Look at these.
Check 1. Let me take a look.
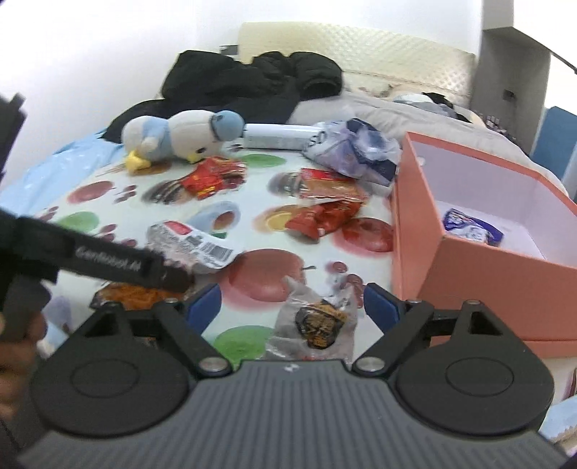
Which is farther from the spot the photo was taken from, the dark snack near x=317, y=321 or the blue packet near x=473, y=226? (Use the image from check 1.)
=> blue packet
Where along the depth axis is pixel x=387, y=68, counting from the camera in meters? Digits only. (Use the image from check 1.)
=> 1.613
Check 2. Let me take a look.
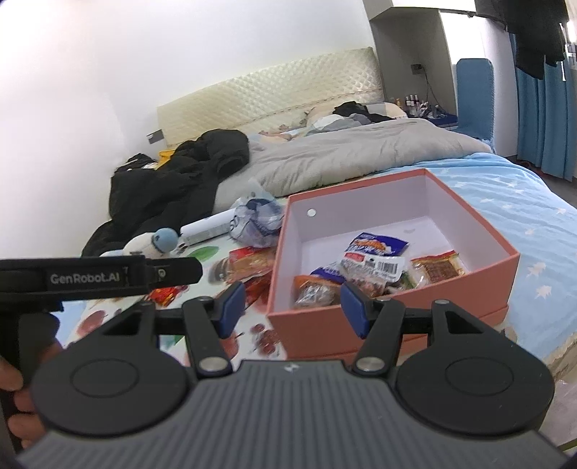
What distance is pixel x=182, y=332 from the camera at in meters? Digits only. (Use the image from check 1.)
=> 0.069
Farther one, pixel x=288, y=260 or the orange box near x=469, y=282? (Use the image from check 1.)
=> pixel x=288, y=260
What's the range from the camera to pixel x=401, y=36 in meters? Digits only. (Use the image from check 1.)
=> 1.466
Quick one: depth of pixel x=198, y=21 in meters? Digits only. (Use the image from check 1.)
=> 1.732
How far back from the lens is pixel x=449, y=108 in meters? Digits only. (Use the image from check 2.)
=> 1.618
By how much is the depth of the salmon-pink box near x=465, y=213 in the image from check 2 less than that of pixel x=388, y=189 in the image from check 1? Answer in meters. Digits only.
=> 0.128
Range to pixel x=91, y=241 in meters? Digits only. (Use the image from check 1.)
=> 0.099
